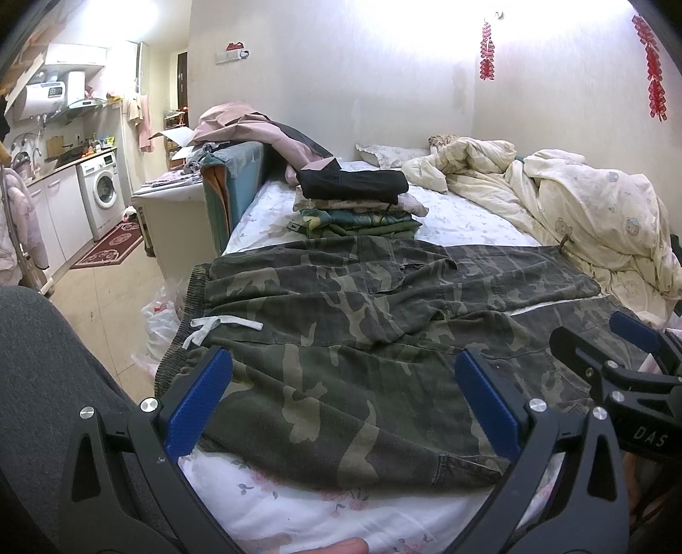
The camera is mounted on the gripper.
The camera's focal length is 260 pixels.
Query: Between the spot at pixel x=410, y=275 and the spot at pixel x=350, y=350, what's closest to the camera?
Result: The spot at pixel x=350, y=350.
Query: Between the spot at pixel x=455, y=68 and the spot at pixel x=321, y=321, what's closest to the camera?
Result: The spot at pixel x=321, y=321.
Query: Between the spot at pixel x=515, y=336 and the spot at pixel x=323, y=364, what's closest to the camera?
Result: The spot at pixel x=323, y=364.
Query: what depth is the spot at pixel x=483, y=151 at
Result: 982 mm.
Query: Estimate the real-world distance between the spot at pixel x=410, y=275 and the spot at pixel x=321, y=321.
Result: 214 mm.
